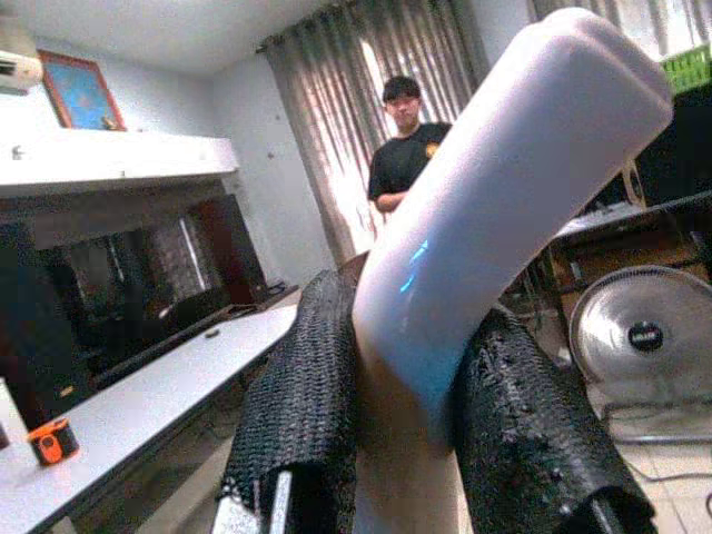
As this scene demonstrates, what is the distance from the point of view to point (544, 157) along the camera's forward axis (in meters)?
0.064

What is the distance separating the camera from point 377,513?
0.278 ft

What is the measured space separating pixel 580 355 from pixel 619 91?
4.829 ft

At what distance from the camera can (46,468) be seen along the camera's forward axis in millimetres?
967

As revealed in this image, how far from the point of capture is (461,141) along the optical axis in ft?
0.227

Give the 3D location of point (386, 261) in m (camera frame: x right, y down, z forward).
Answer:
(0.005, 0.000, 0.076)

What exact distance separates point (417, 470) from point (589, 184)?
0.181ft

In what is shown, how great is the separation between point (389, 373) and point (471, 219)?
0.091ft

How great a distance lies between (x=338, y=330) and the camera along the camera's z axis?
7.4cm

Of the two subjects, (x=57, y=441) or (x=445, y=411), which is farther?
(x=57, y=441)

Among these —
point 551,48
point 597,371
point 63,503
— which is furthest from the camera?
point 597,371

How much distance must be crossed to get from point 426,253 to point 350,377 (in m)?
0.022

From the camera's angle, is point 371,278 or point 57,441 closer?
point 371,278

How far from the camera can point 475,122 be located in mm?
68

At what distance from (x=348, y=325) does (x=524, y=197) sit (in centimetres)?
3.5

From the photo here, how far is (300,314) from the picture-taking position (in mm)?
84

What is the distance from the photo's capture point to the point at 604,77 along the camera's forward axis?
0.062m

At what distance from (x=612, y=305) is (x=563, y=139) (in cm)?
145.3

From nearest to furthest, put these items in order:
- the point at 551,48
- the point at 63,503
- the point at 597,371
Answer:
1. the point at 551,48
2. the point at 63,503
3. the point at 597,371

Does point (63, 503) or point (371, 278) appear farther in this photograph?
point (63, 503)

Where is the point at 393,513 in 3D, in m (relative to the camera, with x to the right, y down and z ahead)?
(0.007, 0.047, 0.084)

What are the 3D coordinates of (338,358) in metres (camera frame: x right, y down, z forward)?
(-0.003, 0.014, 0.067)

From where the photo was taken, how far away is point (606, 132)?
2.52 inches
